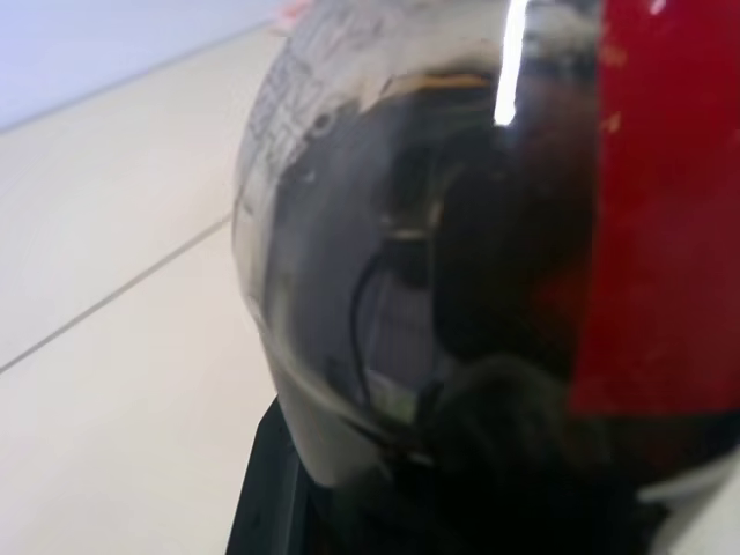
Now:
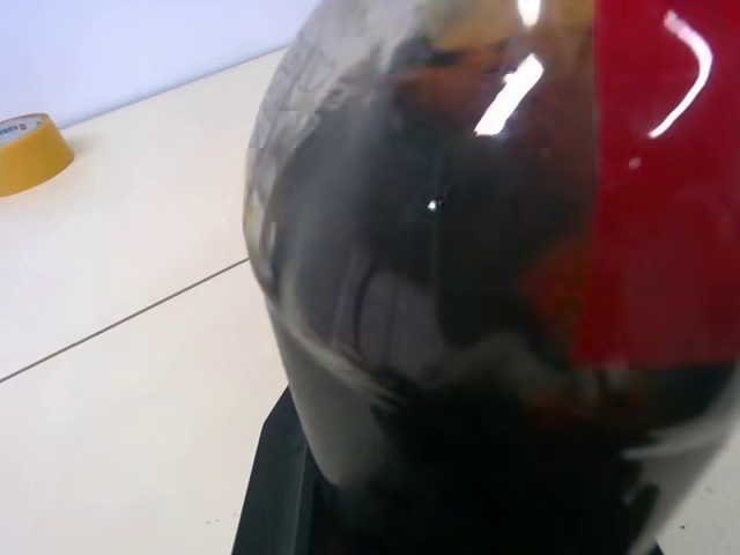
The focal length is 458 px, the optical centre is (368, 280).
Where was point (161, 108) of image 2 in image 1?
out of view
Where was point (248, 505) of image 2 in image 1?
on the gripper
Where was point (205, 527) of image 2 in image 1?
out of view
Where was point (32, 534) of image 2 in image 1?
out of view
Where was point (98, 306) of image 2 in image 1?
out of view
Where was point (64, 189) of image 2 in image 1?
out of view
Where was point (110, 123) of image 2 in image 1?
out of view
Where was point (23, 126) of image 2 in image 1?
out of view
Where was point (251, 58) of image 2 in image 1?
[62, 113]
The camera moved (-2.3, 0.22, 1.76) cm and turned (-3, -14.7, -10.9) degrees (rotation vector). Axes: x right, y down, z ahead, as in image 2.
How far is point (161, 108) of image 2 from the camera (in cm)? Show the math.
Same point in image 1: out of view, so can't triangulate
Depth: about 48.0 cm
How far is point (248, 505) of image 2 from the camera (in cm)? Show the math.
Same point in image 1: it moves with the camera, so can't triangulate
Depth: about 5.7 cm
